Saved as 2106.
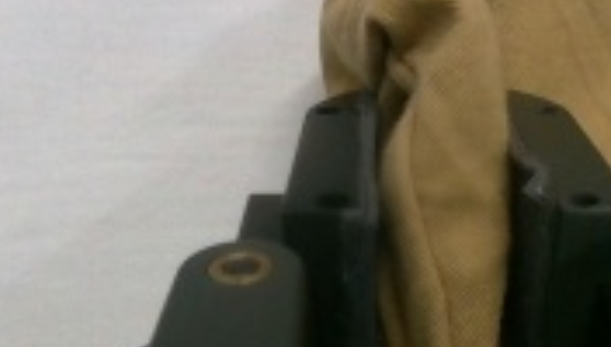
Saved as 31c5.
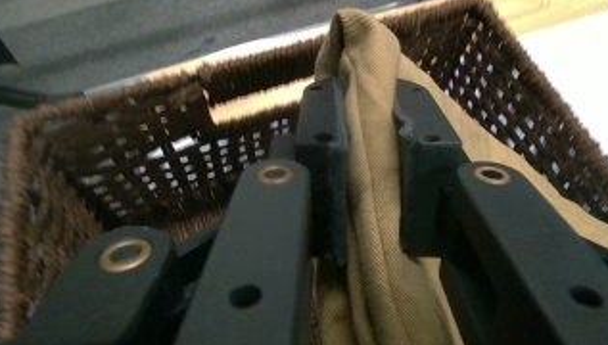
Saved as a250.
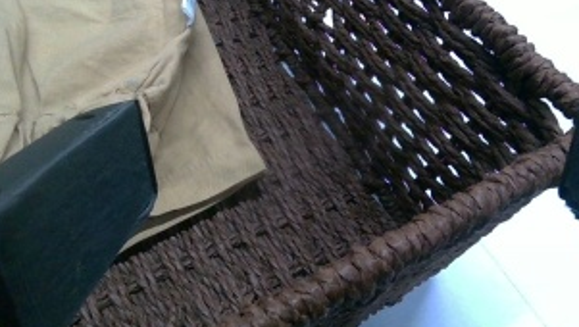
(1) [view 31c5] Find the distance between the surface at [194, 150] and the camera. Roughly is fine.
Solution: 26 centimeters
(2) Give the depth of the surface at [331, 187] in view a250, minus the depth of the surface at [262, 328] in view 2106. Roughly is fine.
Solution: 16 centimeters
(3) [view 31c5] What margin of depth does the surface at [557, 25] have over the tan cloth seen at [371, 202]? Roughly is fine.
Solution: 31 centimeters
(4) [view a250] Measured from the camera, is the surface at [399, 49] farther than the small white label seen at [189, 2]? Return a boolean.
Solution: false
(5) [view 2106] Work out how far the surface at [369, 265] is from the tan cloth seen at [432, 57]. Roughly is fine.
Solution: 3 centimeters
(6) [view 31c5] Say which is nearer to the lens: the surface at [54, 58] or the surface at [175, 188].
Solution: the surface at [175, 188]
